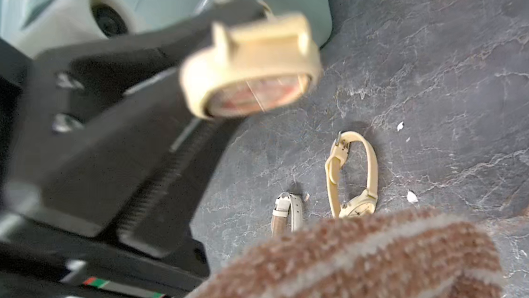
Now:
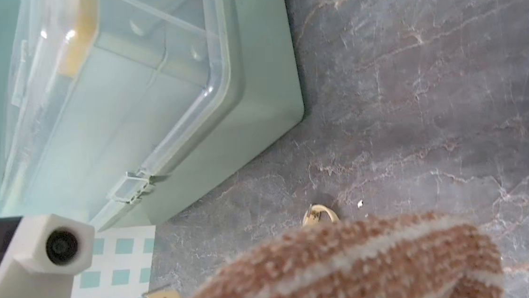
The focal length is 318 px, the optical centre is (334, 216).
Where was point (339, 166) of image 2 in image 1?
[374, 86]
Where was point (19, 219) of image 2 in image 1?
moved
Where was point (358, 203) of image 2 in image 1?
[398, 126]
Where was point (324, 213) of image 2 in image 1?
[356, 143]
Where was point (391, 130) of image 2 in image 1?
[442, 32]
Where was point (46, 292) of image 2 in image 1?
moved
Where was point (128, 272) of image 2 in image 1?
hidden
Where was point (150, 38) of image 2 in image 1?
out of view
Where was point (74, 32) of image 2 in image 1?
out of view
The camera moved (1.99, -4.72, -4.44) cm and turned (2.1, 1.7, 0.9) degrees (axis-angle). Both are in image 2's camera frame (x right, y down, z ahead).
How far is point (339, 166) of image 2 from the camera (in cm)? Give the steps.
In image 1: (374, 86)
Lens distortion: small, but non-square pixels can throw off triangulation
Depth by eye ≈ 32.3 cm
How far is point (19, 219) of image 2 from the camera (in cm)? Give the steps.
In image 1: it moved, so can't triangulate
Depth by eye ≈ 18.6 cm
